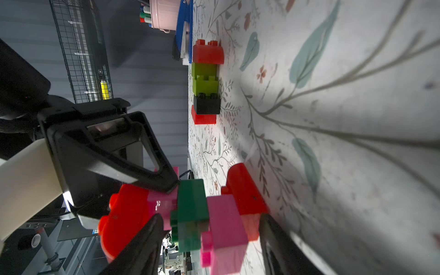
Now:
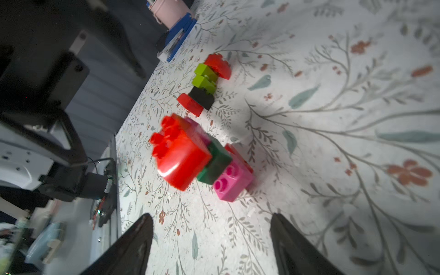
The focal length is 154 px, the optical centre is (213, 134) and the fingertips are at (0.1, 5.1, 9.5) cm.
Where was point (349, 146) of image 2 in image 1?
out of view
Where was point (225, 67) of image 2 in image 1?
[214, 50]
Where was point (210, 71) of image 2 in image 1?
[201, 67]
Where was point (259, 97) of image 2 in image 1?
[253, 78]
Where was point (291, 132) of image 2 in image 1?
[305, 143]
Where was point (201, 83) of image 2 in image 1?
[197, 89]
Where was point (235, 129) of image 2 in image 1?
[242, 138]
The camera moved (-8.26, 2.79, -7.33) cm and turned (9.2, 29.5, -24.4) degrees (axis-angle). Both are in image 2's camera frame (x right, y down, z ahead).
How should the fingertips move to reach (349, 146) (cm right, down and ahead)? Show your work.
In image 1: out of view, so can't triangulate
Depth by eye ≈ 12.0 cm
Right of the camera = (x - centre x) * depth / focal length = (349 - 213) * 12.0 / 154 = 10.6 cm
Down from the camera = (y - centre y) * depth / focal length = (146 - 134) * 12.0 / 154 = 0.9 cm
From the fingertips = (right, down, depth) - fingertips = (10.6, 0.9, 12.0) - (0.1, 5.1, 9.5) = (10.5, -4.2, 2.5) cm
Between the fingers? no
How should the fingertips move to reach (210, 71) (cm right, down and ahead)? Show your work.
In image 1: (201, 67)
Lens distortion: small
Without the rotation = (201, 67) rotated by (-9.2, -29.5, 24.4) degrees = (145, 71)
Shift in x = 145 - 210 = -65 px
Pixels from centre = 145 - 213 = -68 px
Depth = (focal length * move right - pixels from centre * move ahead) / shift = (154 * (-8.26) - (-68) * (-7.33)) / (-65) = (-1272.04 - 498.44) / (-65) = -1770.48 / (-65) = 27.2 cm
Right of the camera ≈ -0.4 cm
Down from the camera ≈ -10.4 cm
From the fingertips = (right, down, depth) - fingertips = (-0.4, -10.4, 27.2) - (0.1, 5.1, 9.5) = (-0.5, -15.5, 17.7) cm
Between the fingers? no
